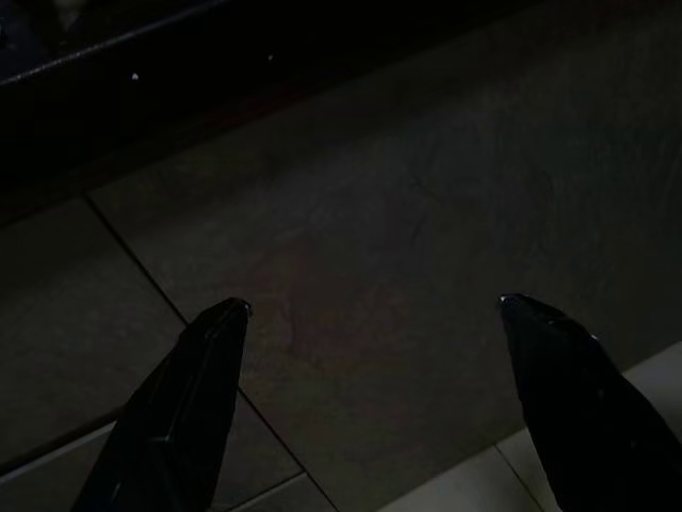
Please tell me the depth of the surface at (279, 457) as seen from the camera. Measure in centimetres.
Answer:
47.8 centimetres
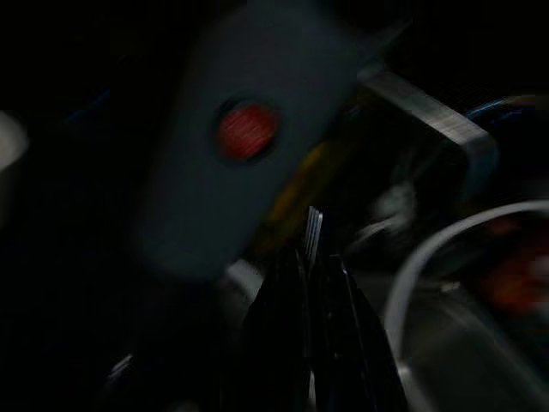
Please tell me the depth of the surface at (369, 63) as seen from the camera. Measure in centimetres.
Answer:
23.4 centimetres
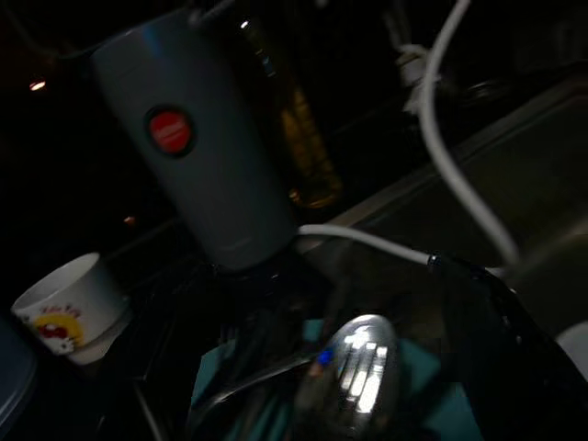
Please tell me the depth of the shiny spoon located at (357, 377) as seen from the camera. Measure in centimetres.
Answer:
16.5 centimetres
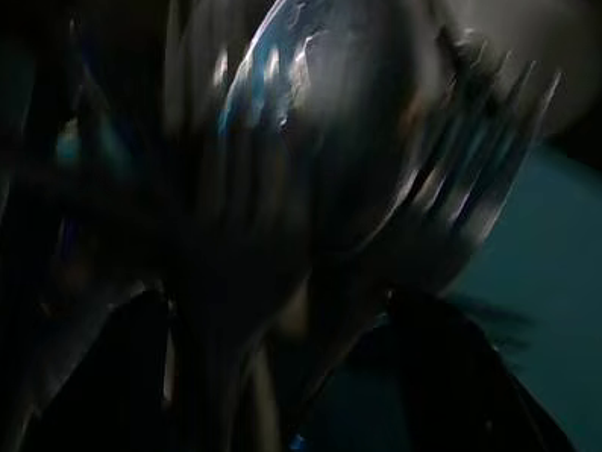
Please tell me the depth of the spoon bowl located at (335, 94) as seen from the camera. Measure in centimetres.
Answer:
12.5 centimetres
